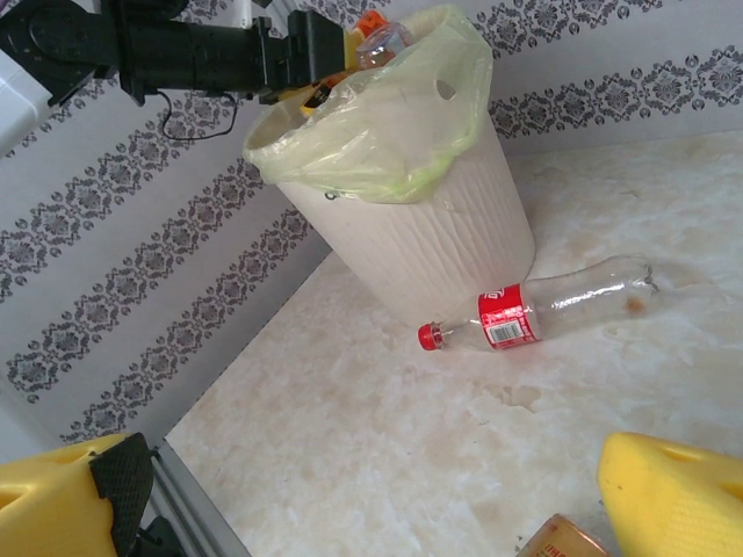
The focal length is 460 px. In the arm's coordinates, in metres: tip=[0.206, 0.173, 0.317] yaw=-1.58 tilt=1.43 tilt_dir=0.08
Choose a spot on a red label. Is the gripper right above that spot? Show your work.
Red label: pixel (506, 327)
Spot straight below the gripper: below the picture
Error right in the picture ~ 0.004 m
Error up in the picture ~ 0.294 m
Picture right, in the arm's axes = (cos(yaw), sin(yaw)) = (cos(-1.58), sin(-1.58)) = (-0.009, -1.000)
Picture up, in the arm's axes = (-sin(yaw), cos(yaw)) = (1.000, -0.009)
Move = error right * picture right + error up * picture up = 0.004 * (-0.009, -1.000) + 0.294 * (1.000, -0.009) = (0.294, -0.007) m
Target = tip + move = (0.206, 0.173) + (0.294, -0.007) = (0.500, 0.166) m
Length of the move = sqrt(0.294**2 + (-0.007)**2) = 0.294 m
Lined up (within 0.02 m)? 0.294 >= 0.02, so no
